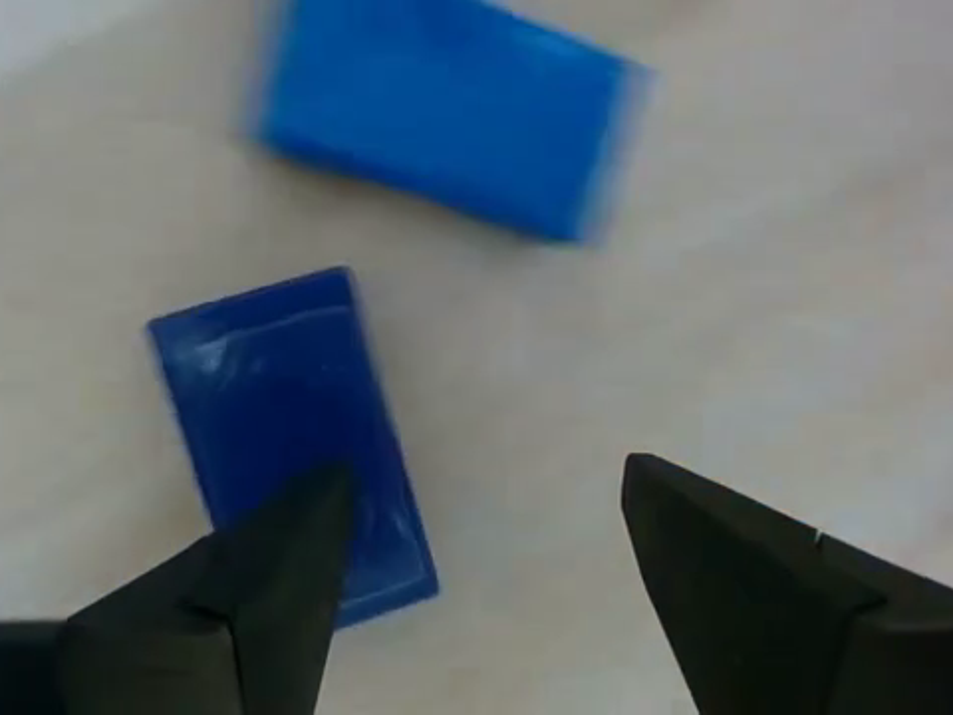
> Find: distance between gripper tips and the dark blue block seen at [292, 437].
about 0.032 metres
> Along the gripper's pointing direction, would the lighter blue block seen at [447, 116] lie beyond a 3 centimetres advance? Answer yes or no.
no
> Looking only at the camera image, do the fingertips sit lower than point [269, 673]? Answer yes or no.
no
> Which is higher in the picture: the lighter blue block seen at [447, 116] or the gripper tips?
the lighter blue block seen at [447, 116]
